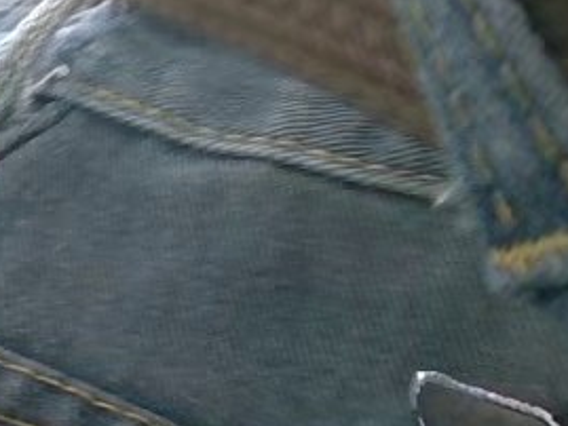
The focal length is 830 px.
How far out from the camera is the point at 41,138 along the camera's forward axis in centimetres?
15.6

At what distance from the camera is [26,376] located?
117 mm

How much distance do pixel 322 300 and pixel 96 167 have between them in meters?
0.051

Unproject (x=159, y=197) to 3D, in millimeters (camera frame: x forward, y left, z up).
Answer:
(140, 21, 3)

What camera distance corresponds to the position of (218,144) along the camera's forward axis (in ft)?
0.477

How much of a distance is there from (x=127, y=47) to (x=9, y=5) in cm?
7.3

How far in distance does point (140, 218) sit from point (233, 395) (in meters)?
0.040

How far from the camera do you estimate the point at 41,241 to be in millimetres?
138

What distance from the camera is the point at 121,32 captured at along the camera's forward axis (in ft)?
0.573

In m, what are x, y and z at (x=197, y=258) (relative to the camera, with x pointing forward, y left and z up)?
(0.131, 0.014, -0.007)

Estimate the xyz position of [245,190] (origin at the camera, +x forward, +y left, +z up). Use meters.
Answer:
(0.139, 0.007, 0.003)

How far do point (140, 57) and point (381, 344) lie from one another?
0.083m

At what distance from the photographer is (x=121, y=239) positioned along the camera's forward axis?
13.6 cm

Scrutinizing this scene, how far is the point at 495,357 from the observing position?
0.111m

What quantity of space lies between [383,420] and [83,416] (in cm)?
4.1

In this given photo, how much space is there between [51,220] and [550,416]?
91mm

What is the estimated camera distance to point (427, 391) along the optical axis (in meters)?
0.103

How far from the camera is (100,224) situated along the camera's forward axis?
0.139 m
